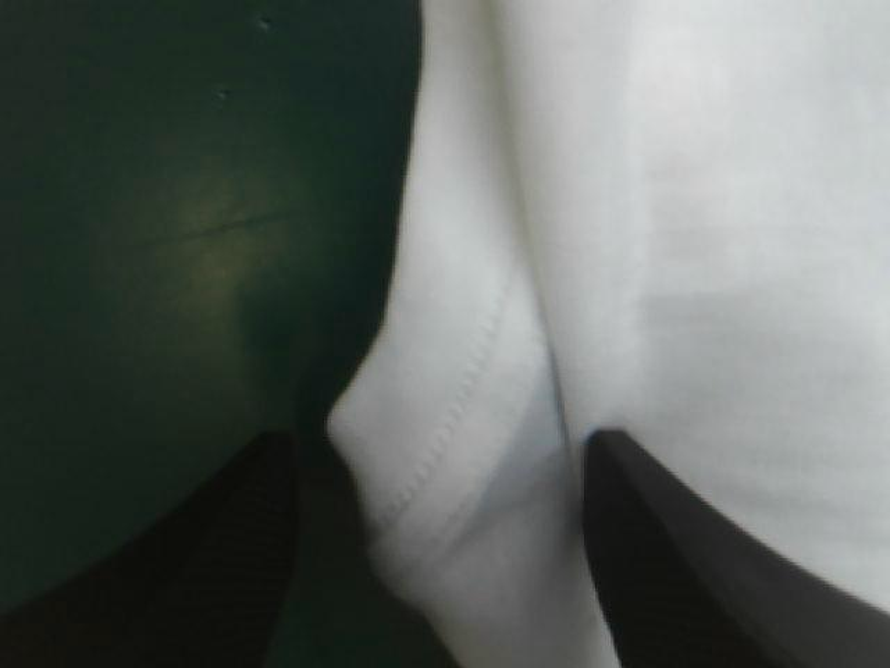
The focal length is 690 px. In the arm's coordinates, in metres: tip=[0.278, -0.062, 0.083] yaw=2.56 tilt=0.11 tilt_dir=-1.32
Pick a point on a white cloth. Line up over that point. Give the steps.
White cloth: at (647, 187)
Spot straight below the gripper: (448, 480)
Gap right in the image ≈ 0.032 m
Gap up in the image ≈ 0.050 m
Image right, in the arm's axes = (cos(yaw), sin(yaw)) = (cos(2.56), sin(2.56)) = (-0.836, 0.549)
Image up, in the arm's axes = (-sin(yaw), cos(yaw)) = (-0.549, -0.836)
Move = gap right × image right + gap up × image up = 0.032 × (-0.836, 0.549) + 0.050 × (-0.549, -0.836) = (-0.054, -0.024) m
New position = tip + move = (0.278, -0.062) + (-0.054, -0.024) = (0.224, -0.086) m
Distance to move = √((-0.054)² + (-0.024)²) = 0.059 m
Lined up before moving (within 0.02 m)? 0.059 ≥ 0.02, so no
